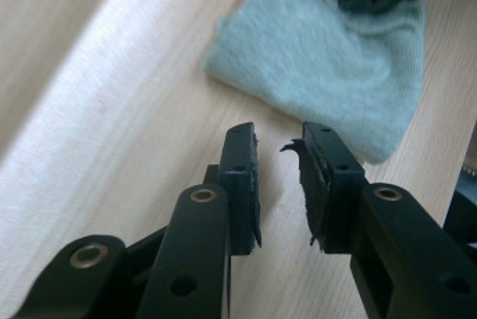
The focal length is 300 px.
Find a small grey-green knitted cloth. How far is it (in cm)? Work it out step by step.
Position in the image: (330, 63)
Endpoints: (243, 7), (419, 95)
Size in the image = sqrt((419 - 243)^2 + (95 - 7)^2) = 197 px
Physical size ≈ 7.5 cm
Depth = focal length * physical size / size in the image = 300 * 7.5 / 197 = 11.4 cm
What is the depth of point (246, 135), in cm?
9.3
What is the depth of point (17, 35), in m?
0.112
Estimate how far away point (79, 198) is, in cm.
11.0
